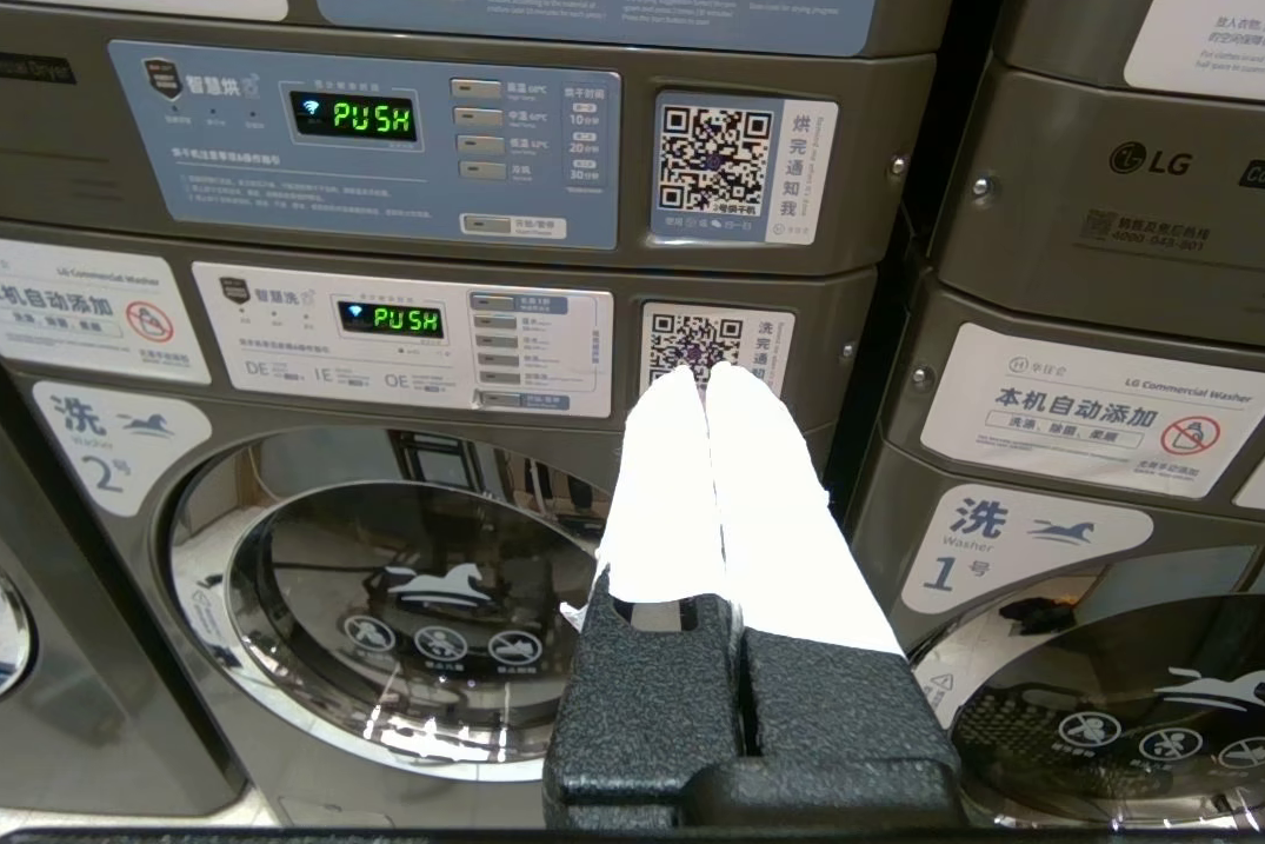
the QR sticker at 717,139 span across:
62 millimeters
